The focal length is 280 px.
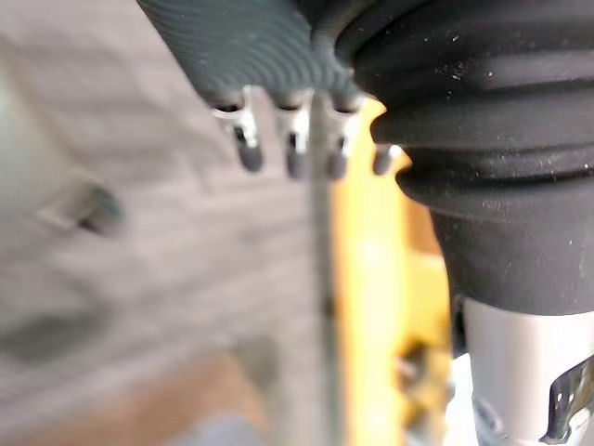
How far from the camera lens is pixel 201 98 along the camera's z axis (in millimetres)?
117

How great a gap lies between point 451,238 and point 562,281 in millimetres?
24

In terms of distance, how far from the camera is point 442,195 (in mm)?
63

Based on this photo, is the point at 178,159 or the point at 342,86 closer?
the point at 342,86

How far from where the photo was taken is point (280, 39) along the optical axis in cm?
8.0

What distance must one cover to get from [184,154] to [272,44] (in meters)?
0.54

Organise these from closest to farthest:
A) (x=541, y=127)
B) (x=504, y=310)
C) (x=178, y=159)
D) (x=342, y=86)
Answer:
(x=541, y=127), (x=504, y=310), (x=342, y=86), (x=178, y=159)

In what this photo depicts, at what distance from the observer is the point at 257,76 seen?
101 mm

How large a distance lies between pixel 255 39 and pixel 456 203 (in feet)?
0.24

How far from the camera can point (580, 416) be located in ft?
0.26

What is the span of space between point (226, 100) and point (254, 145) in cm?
4.5

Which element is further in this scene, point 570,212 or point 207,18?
point 207,18

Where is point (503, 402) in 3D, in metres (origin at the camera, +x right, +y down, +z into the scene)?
(0.056, 0.049, 0.079)

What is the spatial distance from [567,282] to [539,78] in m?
0.04

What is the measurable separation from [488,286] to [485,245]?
12 mm

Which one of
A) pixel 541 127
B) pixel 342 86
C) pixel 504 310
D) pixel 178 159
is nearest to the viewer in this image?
pixel 541 127

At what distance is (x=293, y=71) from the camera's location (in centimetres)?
9.6

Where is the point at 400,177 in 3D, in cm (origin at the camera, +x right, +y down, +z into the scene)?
(2.7, -1.5, 7.8)

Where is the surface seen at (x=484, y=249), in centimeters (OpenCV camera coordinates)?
(4.3, 0.4, 6.7)

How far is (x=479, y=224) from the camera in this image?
0.07 metres

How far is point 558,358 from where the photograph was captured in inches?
2.69

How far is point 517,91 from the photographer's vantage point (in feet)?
0.17

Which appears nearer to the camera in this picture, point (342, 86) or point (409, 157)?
point (409, 157)
